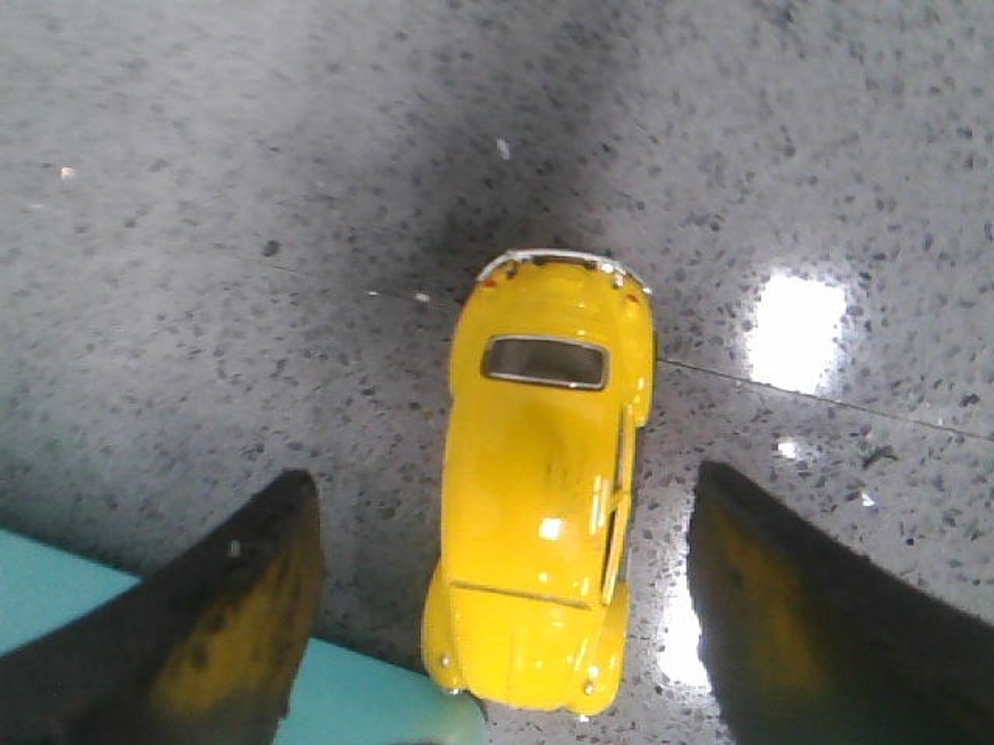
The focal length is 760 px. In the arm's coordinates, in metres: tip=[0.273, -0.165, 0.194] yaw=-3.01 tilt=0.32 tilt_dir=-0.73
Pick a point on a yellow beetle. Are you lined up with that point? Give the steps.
Yellow beetle: pixel (553, 348)
Going straight down, the gripper lands at: (529, 490)
Error right in the image ≈ 0.002 m
Error up in the image ≈ 0.027 m
Image right, in the arm's axes = (cos(yaw), sin(yaw)) = (cos(-3.01), sin(-3.01)) = (-0.991, -0.131)
Image up, in the arm's axes = (-sin(yaw), cos(yaw)) = (0.131, -0.991)
Move = error right * image right + error up * image up = 0.002 * (-0.991, -0.131) + 0.027 * (0.131, -0.991) = (0.002, -0.027) m
New position = tip + move = (0.273, -0.165) + (0.002, -0.027) = (0.275, -0.192) m
Length of the move = sqrt(0.002^2 + (-0.027)^2) = 0.027 m
Lined up (within 0.02 m)? 0.027 >= 0.02, so no
